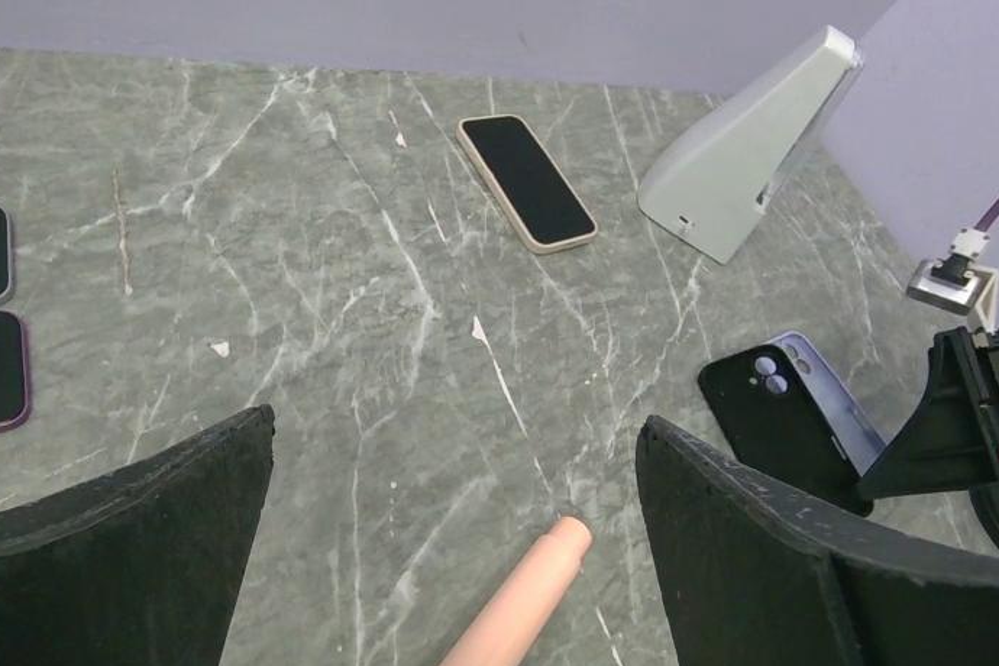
If the gripper moves 180 mm in the direction it points, is it still short of the beige case seen at 533,245, or not? (Y/N) Y.
how far forward along the approach axis is the black case seen at 772,423 relative to the finger tips
Answer in mm. 201
For alignment with the beige case seen at 533,245, would you move the gripper left or right? right
distance from camera to the lilac case seen at 13,423, in mm? 323
Which way to the black case seen at 772,423 from the tool tip, left or right? right
